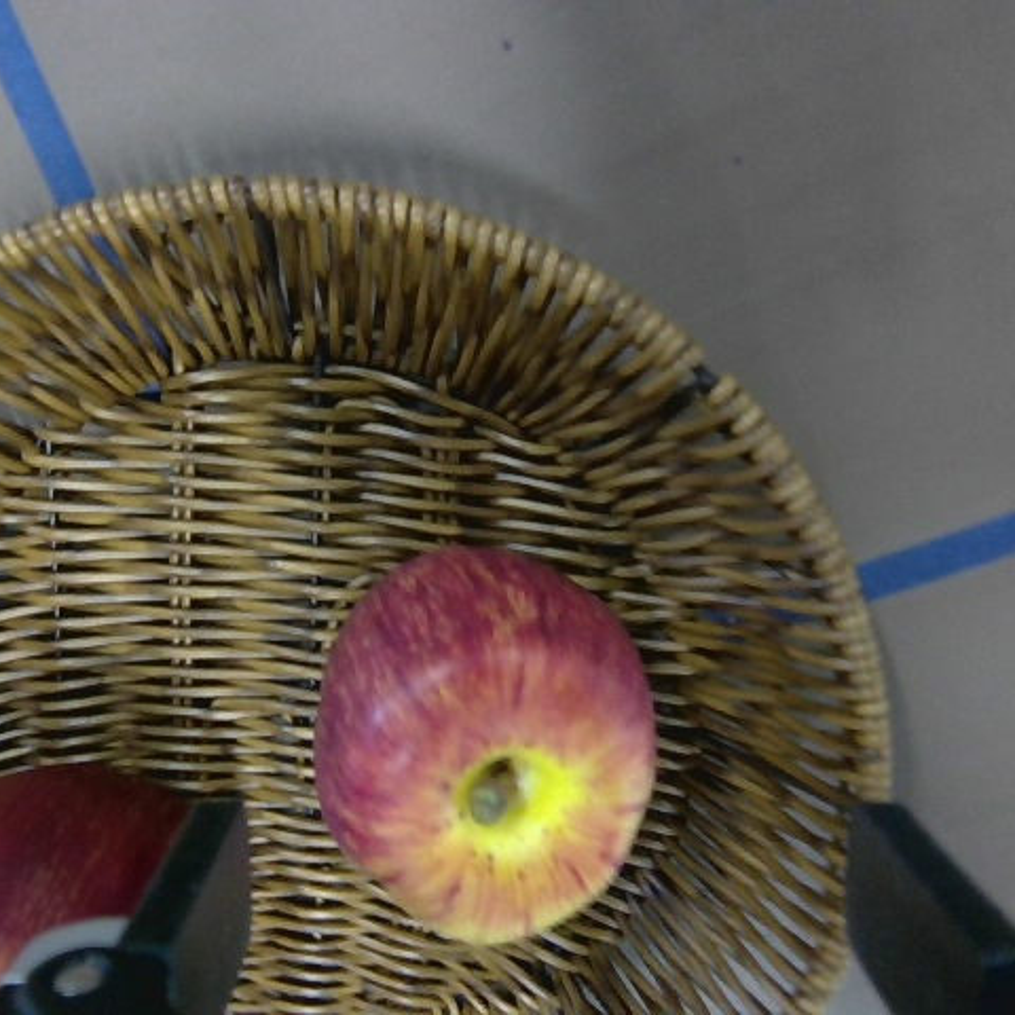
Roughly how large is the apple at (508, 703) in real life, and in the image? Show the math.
True span: about 7.2 cm
Edges: (386, 888), (584, 591)
Span in pixels = sqrt((584 - 386)^2 + (888 - 591)^2) = 357 px
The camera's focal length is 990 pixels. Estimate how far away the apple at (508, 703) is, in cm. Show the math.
Distance = focal length * true span / span in pixels = 990 * 7.2 / 357 = 20.0 cm
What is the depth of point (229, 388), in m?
0.229
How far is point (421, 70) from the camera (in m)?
0.217
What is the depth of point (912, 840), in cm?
12.3
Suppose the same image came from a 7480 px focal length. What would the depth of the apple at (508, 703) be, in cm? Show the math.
Distance = focal length * true span / span in pixels = 7480 * 7.2 / 357 = 150.9 cm
